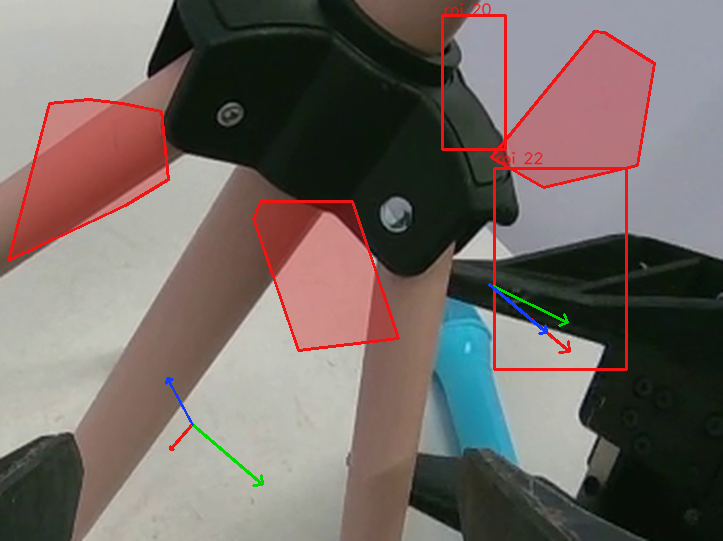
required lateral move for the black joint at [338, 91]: right
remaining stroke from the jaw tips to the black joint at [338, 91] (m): 0.048
